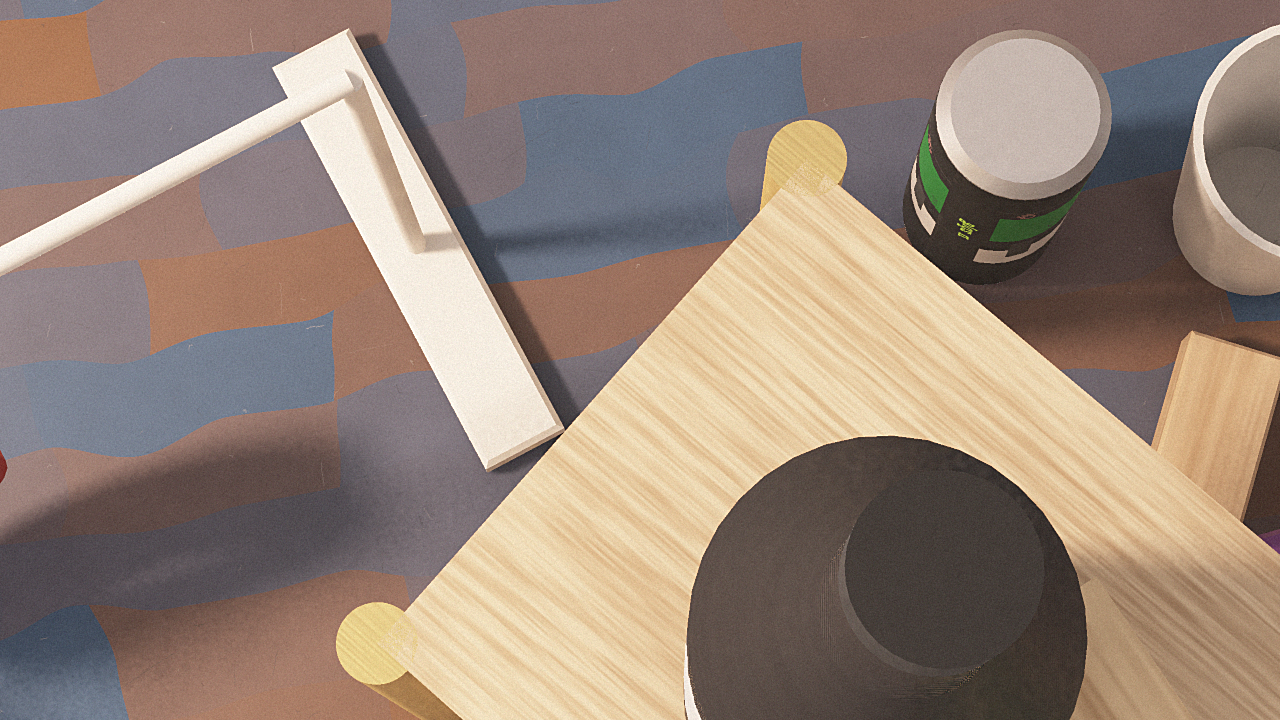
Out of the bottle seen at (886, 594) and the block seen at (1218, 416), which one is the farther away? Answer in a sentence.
Of the bottle seen at (886, 594) and the block seen at (1218, 416), the more distant from the viewpoint is the block.
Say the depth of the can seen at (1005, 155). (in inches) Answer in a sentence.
From the lens, the can seen at (1005, 155) is about 33.5 inches away.
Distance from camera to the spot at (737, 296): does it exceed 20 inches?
yes
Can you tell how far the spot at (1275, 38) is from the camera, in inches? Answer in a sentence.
Along the camera's viewing axis, the spot at (1275, 38) is 35.0 inches out.
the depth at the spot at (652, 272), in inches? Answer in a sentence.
Measured from the camera, the spot at (652, 272) is 38.6 inches away.
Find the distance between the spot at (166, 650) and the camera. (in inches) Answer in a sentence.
In camera coordinates, the spot at (166, 650) has a depth of 37.8 inches.
